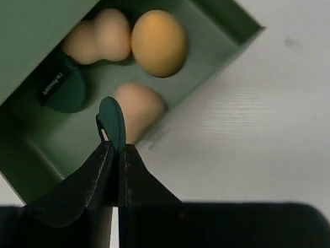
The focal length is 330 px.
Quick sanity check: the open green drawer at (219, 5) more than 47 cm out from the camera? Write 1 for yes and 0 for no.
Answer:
0
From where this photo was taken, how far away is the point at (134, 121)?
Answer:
22.2 cm.
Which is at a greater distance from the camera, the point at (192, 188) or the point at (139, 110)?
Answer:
The point at (192, 188).
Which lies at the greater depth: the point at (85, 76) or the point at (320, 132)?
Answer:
The point at (320, 132).
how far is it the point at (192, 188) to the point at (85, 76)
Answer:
20.3 cm.
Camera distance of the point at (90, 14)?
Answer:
22.9 cm.
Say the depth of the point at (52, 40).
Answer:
19.2 cm.
